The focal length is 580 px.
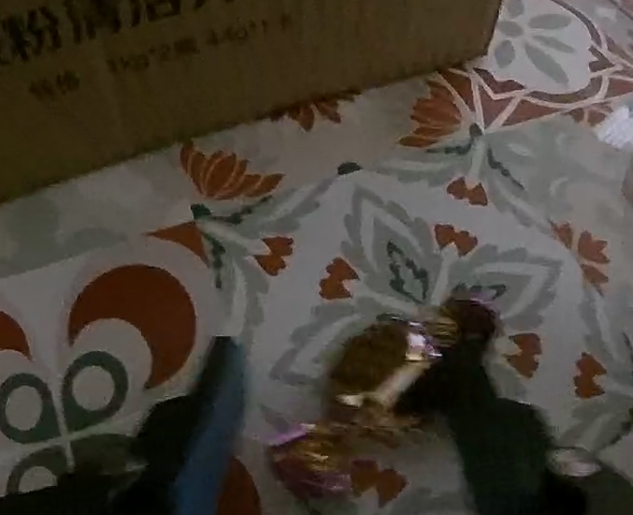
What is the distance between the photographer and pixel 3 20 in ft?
0.35

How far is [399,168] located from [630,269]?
7.2cm

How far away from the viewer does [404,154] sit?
0.541 ft

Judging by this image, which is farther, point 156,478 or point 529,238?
point 529,238

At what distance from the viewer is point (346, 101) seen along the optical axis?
0.580 ft

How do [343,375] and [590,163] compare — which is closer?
[343,375]

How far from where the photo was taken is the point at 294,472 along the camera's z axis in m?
0.11

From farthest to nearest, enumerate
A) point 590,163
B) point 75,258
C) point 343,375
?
point 590,163 > point 75,258 > point 343,375

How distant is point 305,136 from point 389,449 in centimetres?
9.4

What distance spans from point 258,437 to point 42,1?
0.350 ft

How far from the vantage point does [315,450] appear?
0.360ft

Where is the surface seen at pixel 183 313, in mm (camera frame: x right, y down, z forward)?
(-32, 14, 136)

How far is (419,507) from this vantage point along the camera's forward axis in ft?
0.37

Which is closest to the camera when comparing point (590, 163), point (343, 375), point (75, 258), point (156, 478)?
point (156, 478)

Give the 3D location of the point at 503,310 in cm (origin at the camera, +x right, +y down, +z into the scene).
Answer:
(4.6, 1.4, 13.7)

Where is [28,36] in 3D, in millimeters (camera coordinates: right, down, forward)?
(-67, -49, 113)

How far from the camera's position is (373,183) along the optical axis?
6.26 inches

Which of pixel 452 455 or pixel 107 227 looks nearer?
pixel 452 455

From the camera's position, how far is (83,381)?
126 mm

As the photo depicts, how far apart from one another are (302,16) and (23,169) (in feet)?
0.29

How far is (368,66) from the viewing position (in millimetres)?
169

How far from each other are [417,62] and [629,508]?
148mm

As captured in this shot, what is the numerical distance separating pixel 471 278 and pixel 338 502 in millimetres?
65
